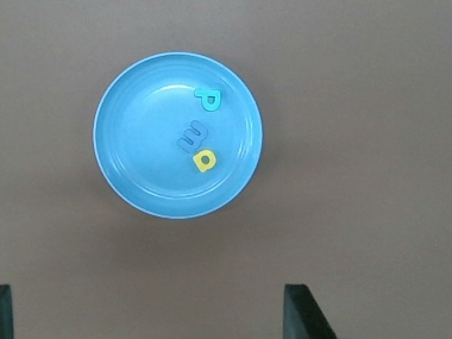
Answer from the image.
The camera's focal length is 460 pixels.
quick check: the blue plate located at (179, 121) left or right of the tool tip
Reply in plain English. Horizontally, the blue plate located at (179, 121) is offset from the gripper to the right.
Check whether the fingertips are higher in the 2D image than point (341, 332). Yes.
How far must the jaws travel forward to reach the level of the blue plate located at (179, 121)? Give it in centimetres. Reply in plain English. Looking down the gripper's axis, the fingertips are behind the blue plate located at (179, 121) by 39.6cm.
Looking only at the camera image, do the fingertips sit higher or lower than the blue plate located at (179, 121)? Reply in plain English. The fingertips are lower in the camera image.
